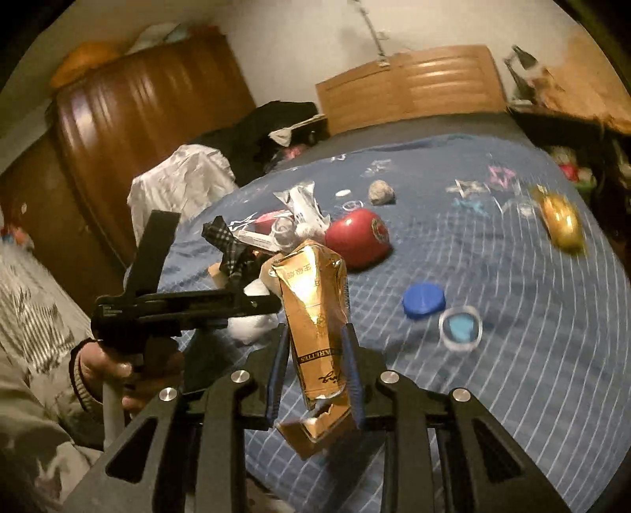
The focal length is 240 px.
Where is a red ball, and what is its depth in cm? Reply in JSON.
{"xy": [358, 236], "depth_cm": 27.7}
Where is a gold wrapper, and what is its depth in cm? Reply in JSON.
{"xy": [312, 275], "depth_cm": 12.0}
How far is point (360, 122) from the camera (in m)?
1.724
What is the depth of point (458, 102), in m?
1.163
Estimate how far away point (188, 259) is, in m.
0.590
